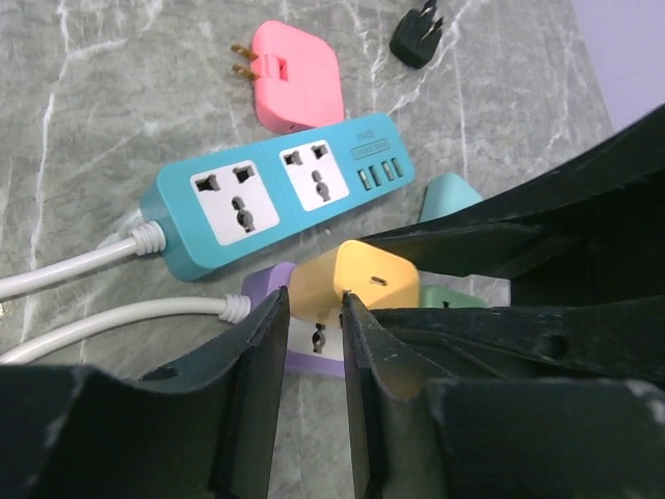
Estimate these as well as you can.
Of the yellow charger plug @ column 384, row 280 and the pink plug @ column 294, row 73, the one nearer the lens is the yellow charger plug.
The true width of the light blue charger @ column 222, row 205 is 47 mm.
